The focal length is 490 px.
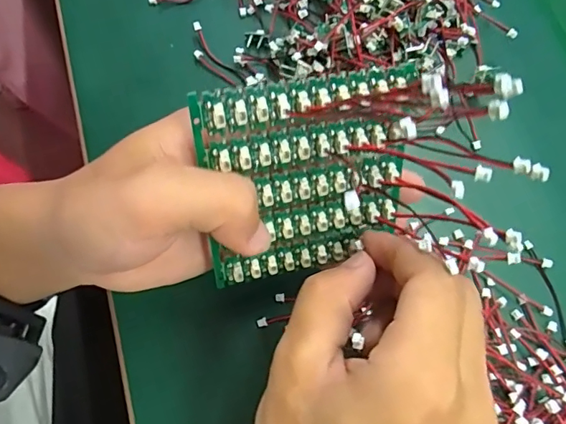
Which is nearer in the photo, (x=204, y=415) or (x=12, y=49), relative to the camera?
(x=204, y=415)

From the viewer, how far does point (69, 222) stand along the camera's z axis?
6.66 inches

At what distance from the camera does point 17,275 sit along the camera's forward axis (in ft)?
0.723

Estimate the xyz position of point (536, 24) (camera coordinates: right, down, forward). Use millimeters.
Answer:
(162, -120, 312)

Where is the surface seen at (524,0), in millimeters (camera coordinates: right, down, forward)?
(153, -135, 311)

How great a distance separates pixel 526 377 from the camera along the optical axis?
236mm

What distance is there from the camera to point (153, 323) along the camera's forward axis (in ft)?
0.821

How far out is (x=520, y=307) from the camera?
25.5cm

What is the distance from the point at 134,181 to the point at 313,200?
75 mm

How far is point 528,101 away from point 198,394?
9.98 inches

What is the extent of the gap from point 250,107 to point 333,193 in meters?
0.053

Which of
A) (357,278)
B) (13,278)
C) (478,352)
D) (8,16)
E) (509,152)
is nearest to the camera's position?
(478,352)

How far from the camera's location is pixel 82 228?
0.167 metres

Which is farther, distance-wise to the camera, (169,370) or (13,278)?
(169,370)

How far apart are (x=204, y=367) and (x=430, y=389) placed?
14.3 centimetres

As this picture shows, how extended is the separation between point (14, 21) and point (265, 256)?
648mm

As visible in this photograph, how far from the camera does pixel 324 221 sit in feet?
0.673

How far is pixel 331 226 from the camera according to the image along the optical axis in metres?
0.211

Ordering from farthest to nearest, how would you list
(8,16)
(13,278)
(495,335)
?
1. (8,16)
2. (495,335)
3. (13,278)

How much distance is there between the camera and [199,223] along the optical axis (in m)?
0.165

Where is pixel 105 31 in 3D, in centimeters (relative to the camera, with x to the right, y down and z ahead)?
(-13.1, -13.2, 35.9)

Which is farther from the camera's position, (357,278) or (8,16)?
(8,16)

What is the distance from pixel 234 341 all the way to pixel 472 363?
132 millimetres
